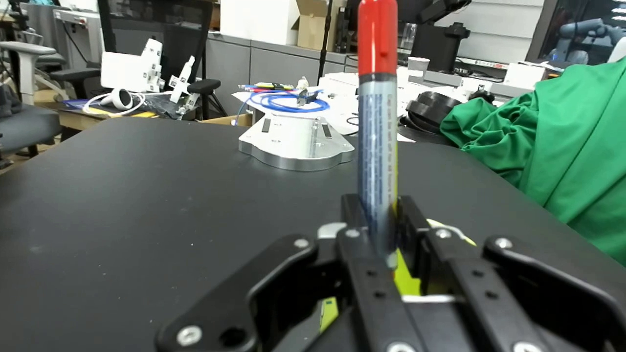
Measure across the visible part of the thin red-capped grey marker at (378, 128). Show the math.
Real size ≈ 1.7 cm
Edge pixels: (359, 128), (397, 128)
Apparent size = 397 - 359 = 38 px
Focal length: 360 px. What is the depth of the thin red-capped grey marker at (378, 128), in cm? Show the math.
Distance from the camera = focal length · real size / apparent size = 360 · 1.7 / 38 = 16.1 cm
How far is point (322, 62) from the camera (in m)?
2.264
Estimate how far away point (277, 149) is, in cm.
54.8
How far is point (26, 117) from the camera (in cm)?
142.6
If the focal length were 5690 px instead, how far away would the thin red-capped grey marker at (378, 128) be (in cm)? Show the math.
Distance from the camera = focal length · real size / apparent size = 5690 · 1.7 / 38 = 254.6 cm
